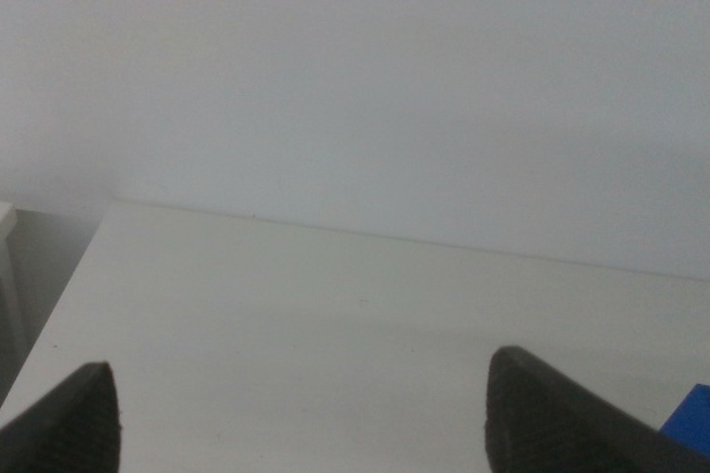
Input: How far does the arm still need to advance before the fingertips are even with the blue cube seen at (x=701, y=419)? I need it in centimeters.
Output: Approx. 21.5 centimeters
Input: Would a move to the left bring the gripper in line with the blue cube seen at (x=701, y=419)?
Output: No
Input: vertical offset, wrist-cam image, gripper line to the blue cube seen at (x=701, y=419)
I need it in centimeters.
Output: 16.5 centimeters down
